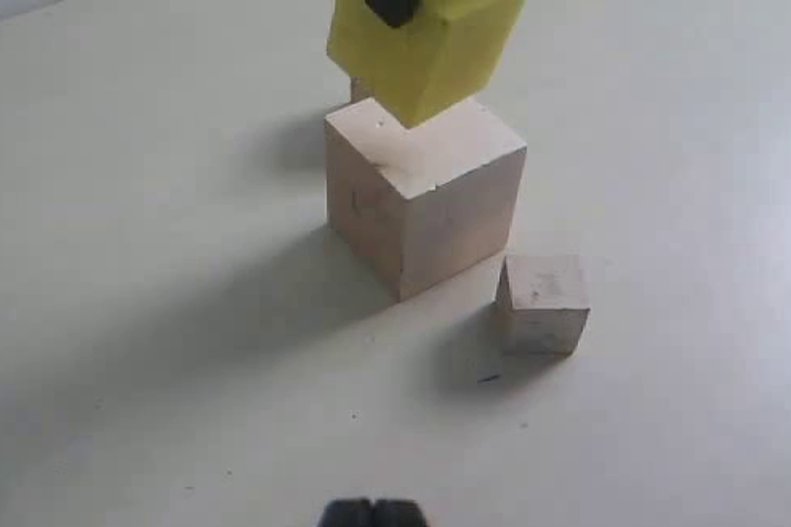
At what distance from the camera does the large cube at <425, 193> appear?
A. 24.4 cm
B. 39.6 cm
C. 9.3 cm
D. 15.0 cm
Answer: B
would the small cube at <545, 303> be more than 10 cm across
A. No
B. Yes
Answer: A
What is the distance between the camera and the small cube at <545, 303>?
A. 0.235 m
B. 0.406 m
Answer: B
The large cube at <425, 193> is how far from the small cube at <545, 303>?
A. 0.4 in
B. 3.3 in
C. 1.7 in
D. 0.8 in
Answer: B
